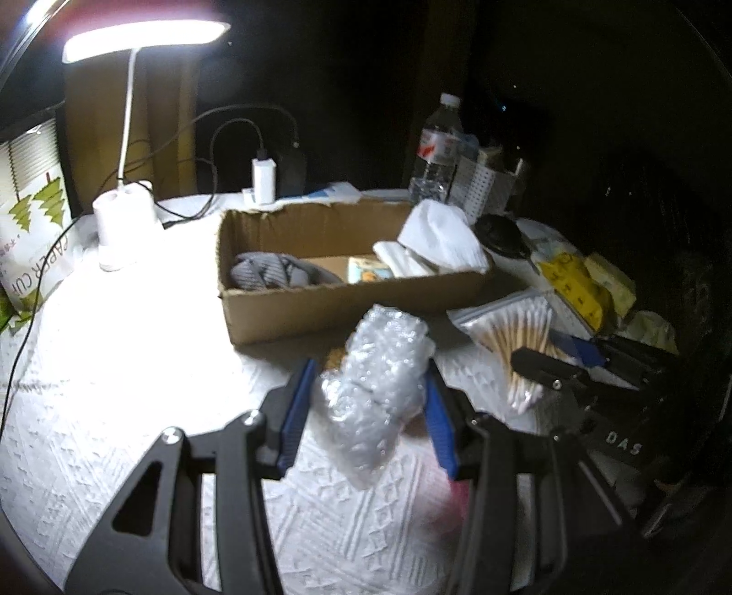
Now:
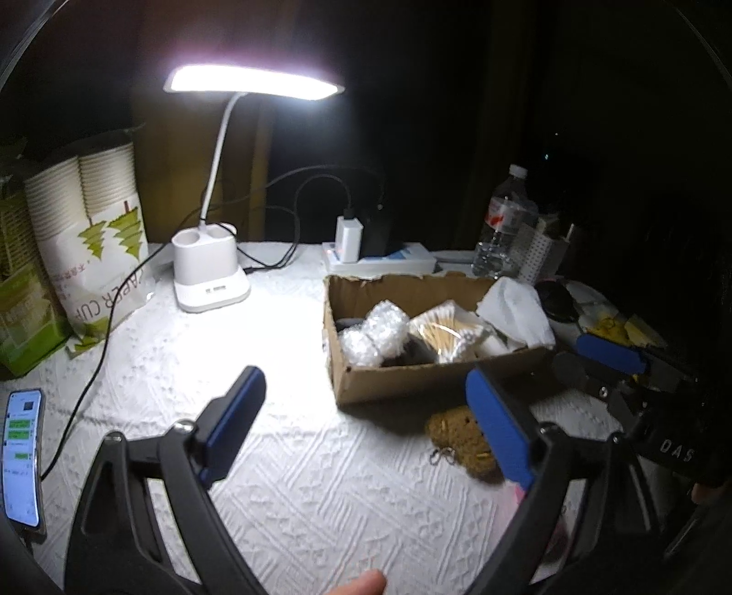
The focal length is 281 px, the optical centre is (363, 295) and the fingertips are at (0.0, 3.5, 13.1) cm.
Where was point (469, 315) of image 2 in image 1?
[388, 243]
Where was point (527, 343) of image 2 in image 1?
[452, 266]
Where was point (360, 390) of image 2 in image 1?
[244, 322]
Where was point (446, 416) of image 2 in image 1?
[346, 350]
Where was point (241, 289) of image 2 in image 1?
[158, 243]
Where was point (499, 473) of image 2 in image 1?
[424, 425]
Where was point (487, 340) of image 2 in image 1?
[406, 266]
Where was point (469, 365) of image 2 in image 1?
[370, 288]
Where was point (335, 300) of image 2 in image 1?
[237, 234]
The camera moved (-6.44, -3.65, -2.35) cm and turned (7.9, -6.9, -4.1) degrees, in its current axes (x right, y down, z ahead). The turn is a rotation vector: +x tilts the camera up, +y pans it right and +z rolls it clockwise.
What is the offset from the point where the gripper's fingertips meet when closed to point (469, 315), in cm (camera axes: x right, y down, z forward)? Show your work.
Same point in image 1: (388, 243)
Lens distortion: too large to triangulate
Depth ~ 28.3 cm
Right of the camera ~ 11.2 cm
Down from the camera ~ 2.2 cm
Offset = (right, down, depth) - fingertips = (11.2, 2.2, 28.3) - (0.0, 3.5, 13.1) = (11.2, -1.3, 15.2) cm
If I closed now, would that point be between the fingertips? no
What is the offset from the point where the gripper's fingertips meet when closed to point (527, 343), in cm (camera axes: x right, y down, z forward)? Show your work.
Same point in image 1: (452, 266)
Lens distortion: too large to triangulate
Depth ~ 26.1 cm
Right of the camera ~ 17.5 cm
Down from the camera ~ 5.1 cm
Offset = (right, down, depth) - fingertips = (17.5, 5.1, 26.1) - (0.0, 3.5, 13.1) = (17.5, 1.6, 13.0) cm
If I closed now, would that point be between the fingertips? no
